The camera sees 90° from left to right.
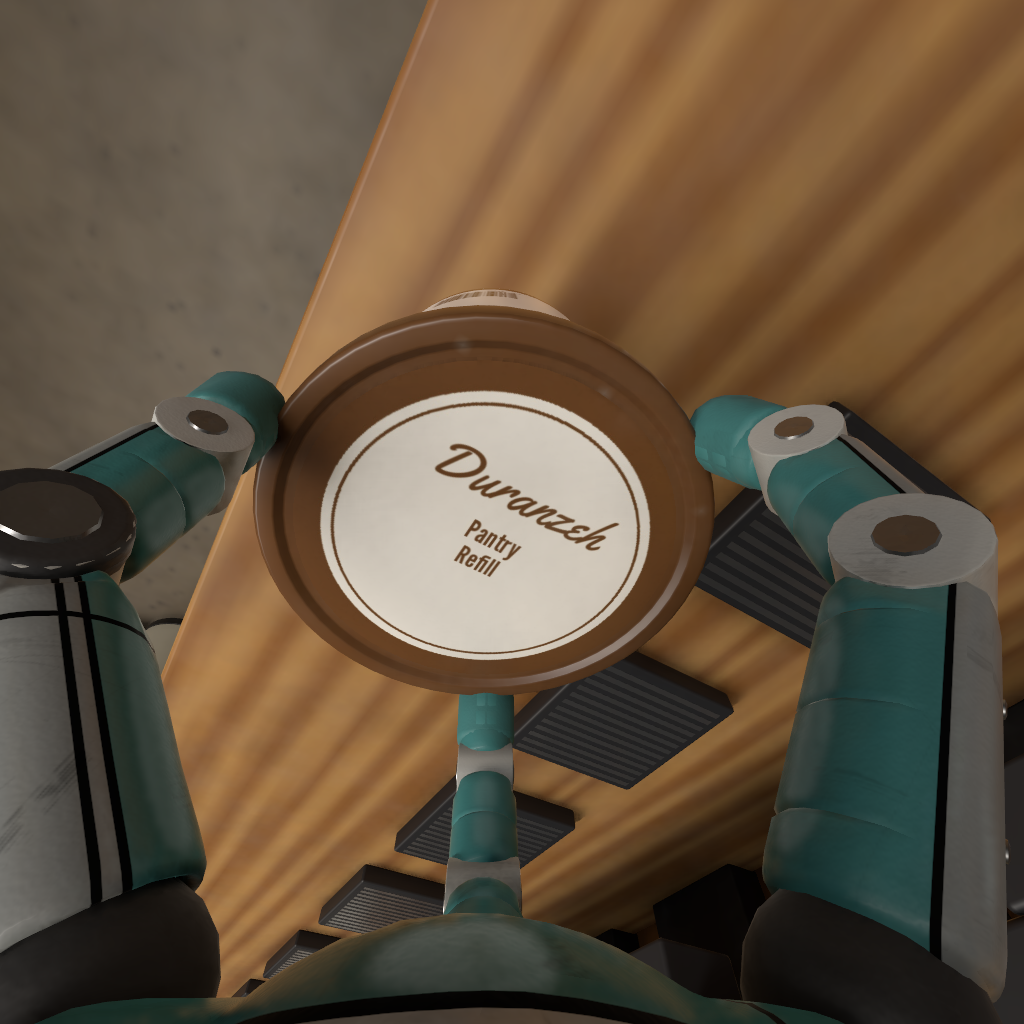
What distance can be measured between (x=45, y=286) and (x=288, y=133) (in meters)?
0.64

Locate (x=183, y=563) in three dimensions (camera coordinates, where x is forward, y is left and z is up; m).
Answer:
(1.492, 0.964, -0.151)

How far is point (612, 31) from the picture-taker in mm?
212

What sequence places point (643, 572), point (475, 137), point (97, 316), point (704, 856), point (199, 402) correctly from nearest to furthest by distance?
point (199, 402) → point (643, 572) → point (475, 137) → point (704, 856) → point (97, 316)

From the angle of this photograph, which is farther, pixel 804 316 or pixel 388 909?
pixel 388 909

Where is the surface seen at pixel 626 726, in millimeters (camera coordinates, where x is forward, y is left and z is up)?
(433, -98, -183)

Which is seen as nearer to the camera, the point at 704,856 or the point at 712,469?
the point at 712,469

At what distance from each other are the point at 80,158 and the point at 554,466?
136.0 centimetres

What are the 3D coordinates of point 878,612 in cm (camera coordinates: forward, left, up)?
(6.0, -4.3, -1.2)

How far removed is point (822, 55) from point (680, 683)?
1.263 ft

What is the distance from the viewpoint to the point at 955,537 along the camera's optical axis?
0.207 ft

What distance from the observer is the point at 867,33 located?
0.21m

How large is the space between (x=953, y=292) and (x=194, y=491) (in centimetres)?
35.8

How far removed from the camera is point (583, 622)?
0.15 metres

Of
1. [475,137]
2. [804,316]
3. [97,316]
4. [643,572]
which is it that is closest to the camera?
[643,572]

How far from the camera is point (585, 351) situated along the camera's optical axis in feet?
0.34

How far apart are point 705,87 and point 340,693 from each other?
466mm

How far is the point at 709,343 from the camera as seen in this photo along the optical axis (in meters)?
0.28

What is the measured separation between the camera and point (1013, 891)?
0.18 meters

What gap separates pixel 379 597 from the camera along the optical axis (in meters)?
0.14

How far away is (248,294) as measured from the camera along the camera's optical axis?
1100 mm

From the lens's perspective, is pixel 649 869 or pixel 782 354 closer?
pixel 782 354
